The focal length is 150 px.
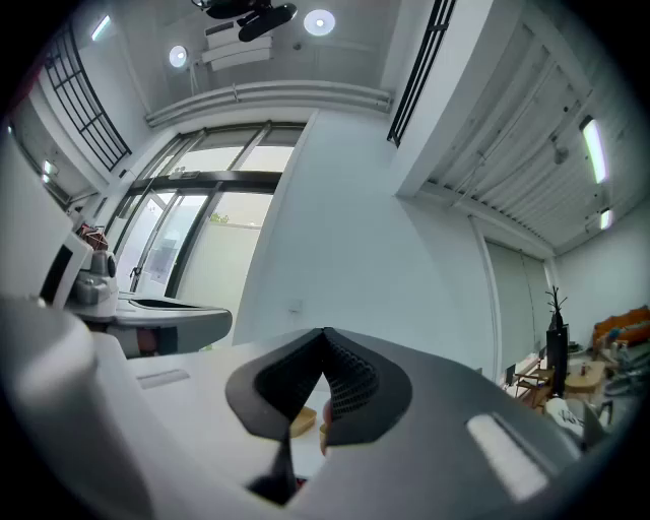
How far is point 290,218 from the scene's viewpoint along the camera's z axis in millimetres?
1201

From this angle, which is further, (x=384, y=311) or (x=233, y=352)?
(x=384, y=311)

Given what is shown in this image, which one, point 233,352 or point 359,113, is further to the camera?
point 359,113

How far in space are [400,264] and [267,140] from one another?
2.90m

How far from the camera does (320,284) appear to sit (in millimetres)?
1021

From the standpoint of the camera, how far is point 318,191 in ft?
4.36

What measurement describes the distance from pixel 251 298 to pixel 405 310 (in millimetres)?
1067

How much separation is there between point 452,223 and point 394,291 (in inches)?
42.17

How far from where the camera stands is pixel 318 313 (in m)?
0.95

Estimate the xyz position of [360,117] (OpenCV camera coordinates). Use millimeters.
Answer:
(618, -2404, 2122)

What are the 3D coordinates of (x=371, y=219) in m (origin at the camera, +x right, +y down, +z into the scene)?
(0.392, -0.289, 1.247)

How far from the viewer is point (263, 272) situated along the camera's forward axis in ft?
3.36

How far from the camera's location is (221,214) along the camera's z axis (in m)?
1.58

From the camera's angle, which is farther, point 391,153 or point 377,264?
point 391,153

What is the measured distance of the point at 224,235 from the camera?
1.48 metres

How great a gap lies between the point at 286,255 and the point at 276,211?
0.40 meters

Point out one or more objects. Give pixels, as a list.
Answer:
- tan container [300,418]

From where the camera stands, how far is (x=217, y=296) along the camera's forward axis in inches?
48.84
